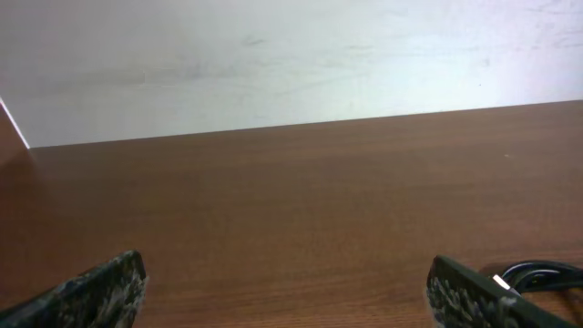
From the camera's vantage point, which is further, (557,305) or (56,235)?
(56,235)

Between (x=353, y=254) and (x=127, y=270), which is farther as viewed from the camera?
(x=353, y=254)

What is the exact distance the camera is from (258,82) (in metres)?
0.584

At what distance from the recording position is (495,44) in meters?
0.558

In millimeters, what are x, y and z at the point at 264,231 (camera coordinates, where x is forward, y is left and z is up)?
(354, 33, -80)

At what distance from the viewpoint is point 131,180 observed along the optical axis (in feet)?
1.579

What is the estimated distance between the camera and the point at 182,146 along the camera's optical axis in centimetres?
58.0

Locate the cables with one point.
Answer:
[542, 271]

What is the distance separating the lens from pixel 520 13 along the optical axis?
533mm

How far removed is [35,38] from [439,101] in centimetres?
78.2

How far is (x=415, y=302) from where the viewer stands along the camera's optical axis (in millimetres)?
261

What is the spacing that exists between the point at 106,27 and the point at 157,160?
25.5 centimetres

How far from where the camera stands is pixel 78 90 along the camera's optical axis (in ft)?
1.901

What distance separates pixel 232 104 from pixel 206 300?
0.413 metres

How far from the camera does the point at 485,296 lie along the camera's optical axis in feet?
0.230

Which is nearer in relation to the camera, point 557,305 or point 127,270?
point 127,270

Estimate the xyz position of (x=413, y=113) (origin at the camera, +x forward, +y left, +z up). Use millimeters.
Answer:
(624, -255, 108)

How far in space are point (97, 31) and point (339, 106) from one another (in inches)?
18.53
